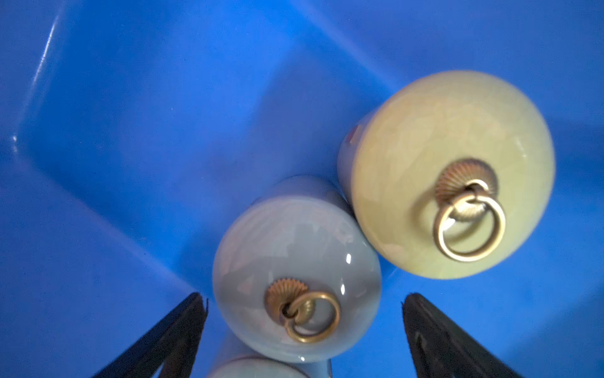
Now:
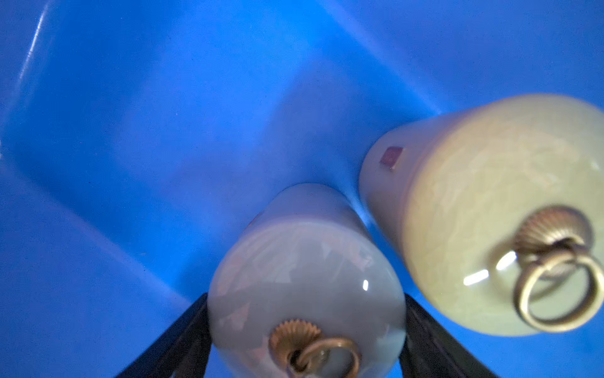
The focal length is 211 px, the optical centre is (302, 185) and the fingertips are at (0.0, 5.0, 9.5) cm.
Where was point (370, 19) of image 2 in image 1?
[340, 18]
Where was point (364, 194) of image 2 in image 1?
[339, 175]
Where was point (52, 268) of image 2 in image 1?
[63, 250]
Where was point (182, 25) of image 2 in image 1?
[178, 28]
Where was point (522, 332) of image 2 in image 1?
[457, 273]
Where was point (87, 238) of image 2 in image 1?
[95, 226]
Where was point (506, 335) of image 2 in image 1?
[443, 276]
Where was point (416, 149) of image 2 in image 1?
[365, 123]
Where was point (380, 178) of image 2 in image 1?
[345, 155]
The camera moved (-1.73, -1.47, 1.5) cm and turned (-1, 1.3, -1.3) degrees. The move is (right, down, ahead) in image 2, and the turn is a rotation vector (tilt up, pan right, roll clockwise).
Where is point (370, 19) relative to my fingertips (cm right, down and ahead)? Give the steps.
In image 1: (340, 18)
Lens distortion: small
With the camera's turn undone = (340, 18) rotated by (1, -1.3, 1.3) degrees = (339, 13)
Parallax in x = 339 − 370 = -31 px
Pixels from centre = 339 − 302 = 37 px
Depth = (focal length × move right − pixels from centre × move ahead) / parallax = (211 × (-1.73) − 37 × 1.5) / (-31) = (-365.03 − 55.5) / (-31) = -420.53 / (-31) = 13.6 cm
Right of the camera ≈ 4.3 cm
Down from the camera ≈ -10.1 cm
Offset = (right, down, depth) − fingertips = (4.3, -10.1, 13.6) − (0.0, 5.0, 9.5) = (4.3, -15.1, 4.1) cm
Between the fingers? no
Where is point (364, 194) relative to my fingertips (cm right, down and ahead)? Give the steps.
In image 1: (339, 175)
Lens distortion: small
With the camera's turn undone = (339, 175) rotated by (1, -1.3, 1.3) degrees = (334, 172)
Parallax in x = 334 − 364 = -30 px
Pixels from centre = 334 − 302 = 32 px
Depth = (focal length × move right − pixels from centre × move ahead) / parallax = (211 × (-1.73) − 32 × 1.5) / (-30) = (-365.03 − 48) / (-30) = -413.03 / (-30) = 13.8 cm
Right of the camera = (x − centre x) × depth / focal length = (364 − 302) × 13.8 / 211 = 4.1 cm
Down from the camera = (y − centre y) × depth / focal length = (194 − 185) × 13.8 / 211 = 0.6 cm
Offset = (right, down, depth) − fingertips = (4.1, 0.6, 13.8) − (0.0, 5.0, 9.5) = (4.1, -4.4, 4.3) cm
Between the fingers? no
